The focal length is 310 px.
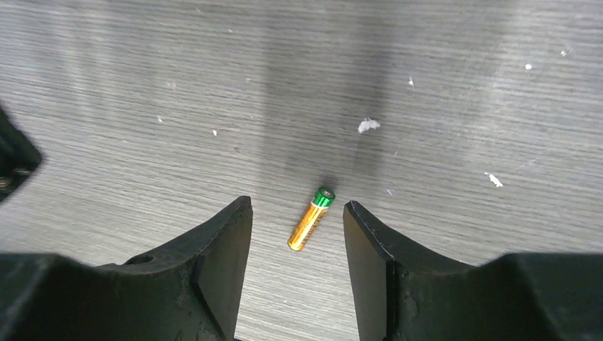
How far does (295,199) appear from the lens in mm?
176

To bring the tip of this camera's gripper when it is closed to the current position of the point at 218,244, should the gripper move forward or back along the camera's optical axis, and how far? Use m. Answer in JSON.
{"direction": "back", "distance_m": 0.059}

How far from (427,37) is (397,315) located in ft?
0.365

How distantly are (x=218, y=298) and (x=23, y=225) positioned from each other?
26.2cm

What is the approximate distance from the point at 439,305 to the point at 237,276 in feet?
0.266

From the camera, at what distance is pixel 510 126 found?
0.134 meters

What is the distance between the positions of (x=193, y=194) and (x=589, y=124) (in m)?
0.202

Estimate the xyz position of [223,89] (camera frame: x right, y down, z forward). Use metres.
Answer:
(-0.041, -0.042, 0.159)

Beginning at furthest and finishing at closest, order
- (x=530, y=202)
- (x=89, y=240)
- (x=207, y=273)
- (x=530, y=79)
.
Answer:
(x=89, y=240), (x=530, y=202), (x=530, y=79), (x=207, y=273)

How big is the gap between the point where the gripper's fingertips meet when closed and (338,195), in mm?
30

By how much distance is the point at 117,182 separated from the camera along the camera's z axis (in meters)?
0.205

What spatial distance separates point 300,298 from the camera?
0.682 ft

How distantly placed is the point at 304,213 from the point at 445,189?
0.250 feet

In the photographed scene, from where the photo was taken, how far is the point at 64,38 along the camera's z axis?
16.9 centimetres

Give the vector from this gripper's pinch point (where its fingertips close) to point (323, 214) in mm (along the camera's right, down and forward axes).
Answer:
(15, 8, 24)

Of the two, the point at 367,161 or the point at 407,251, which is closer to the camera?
the point at 407,251

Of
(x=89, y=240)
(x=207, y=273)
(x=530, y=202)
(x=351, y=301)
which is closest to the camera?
(x=207, y=273)

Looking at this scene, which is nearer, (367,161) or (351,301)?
(367,161)

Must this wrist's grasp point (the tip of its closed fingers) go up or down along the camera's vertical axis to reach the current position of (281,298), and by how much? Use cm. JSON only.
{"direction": "down", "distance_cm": 7.1}

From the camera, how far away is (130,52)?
0.534 feet

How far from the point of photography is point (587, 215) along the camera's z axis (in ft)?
0.463

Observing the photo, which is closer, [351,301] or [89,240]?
[351,301]

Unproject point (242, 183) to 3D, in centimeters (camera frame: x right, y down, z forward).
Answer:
(-3.5, 0.7, 18.0)

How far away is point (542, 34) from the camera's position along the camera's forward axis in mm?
118

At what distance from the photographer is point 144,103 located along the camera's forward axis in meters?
0.174

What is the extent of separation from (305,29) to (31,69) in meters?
0.170

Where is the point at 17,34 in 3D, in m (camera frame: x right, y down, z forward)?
(-0.164, -0.079, 0.175)
